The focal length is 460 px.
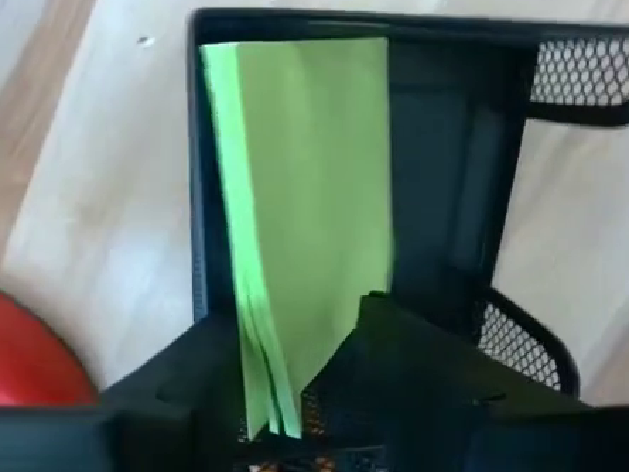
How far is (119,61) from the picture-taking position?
12.6 centimetres

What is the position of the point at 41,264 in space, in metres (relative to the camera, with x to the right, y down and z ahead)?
(-0.088, 0.009, 0.138)

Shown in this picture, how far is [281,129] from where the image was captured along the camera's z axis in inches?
3.22

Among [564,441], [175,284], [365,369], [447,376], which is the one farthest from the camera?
[175,284]

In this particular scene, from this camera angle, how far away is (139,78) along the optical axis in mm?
129

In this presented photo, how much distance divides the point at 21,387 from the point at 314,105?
0.111m

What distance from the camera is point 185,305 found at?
0.511 feet

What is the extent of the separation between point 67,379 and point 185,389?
9.9 cm

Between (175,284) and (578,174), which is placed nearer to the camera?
(175,284)

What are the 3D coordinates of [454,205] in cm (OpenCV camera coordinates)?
(4.8, -1.1, 16.5)

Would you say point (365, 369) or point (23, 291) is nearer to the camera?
point (365, 369)

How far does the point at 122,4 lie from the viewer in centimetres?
12.2

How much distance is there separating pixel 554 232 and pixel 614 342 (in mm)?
68

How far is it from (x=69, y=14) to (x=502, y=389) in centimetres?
13.5

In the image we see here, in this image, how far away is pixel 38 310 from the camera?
14.2 centimetres

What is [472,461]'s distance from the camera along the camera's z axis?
6.2 centimetres

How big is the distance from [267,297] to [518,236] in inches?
5.10

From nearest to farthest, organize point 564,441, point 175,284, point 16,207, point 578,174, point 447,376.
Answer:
point 564,441, point 447,376, point 16,207, point 175,284, point 578,174

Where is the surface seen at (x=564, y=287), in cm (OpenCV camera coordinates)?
(10.0, 2.1, 19.5)

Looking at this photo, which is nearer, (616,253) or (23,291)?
(23,291)

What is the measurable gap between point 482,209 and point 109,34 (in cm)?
13.4

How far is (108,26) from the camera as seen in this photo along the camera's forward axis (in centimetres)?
12.2

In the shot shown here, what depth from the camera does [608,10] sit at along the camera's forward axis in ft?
0.523
